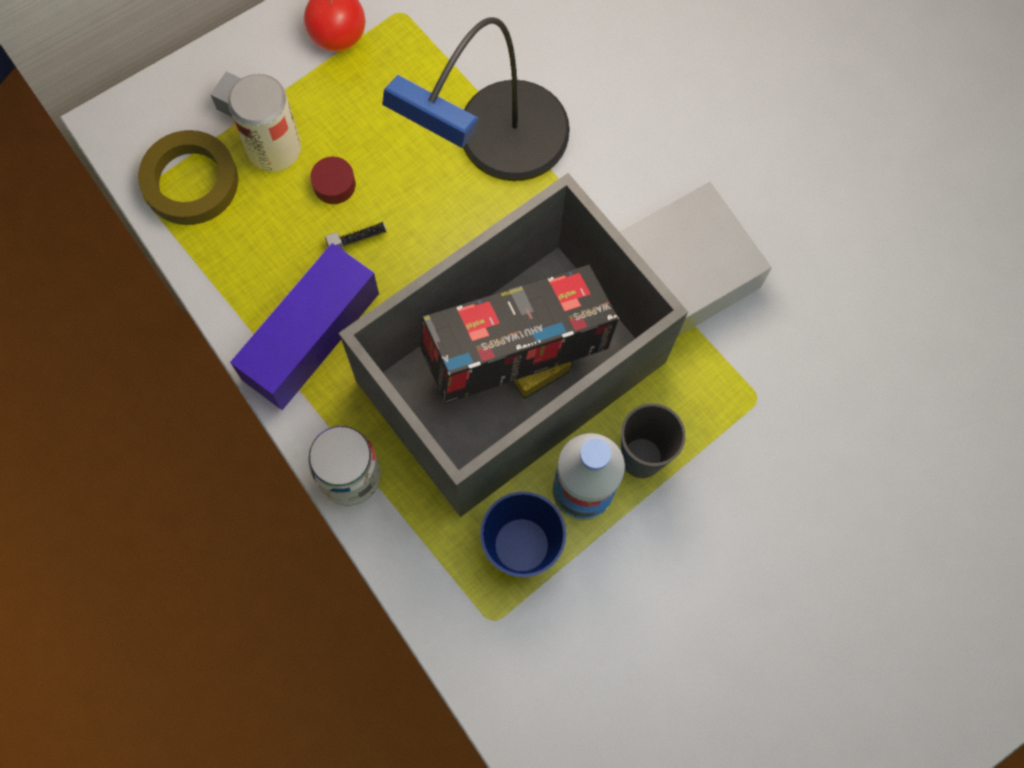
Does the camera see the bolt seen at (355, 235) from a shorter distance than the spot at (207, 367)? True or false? True.
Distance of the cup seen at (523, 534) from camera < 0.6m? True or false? False.
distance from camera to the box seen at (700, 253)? 1.41m.
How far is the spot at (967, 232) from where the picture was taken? 1.49m.
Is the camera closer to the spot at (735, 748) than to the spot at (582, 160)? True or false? True.
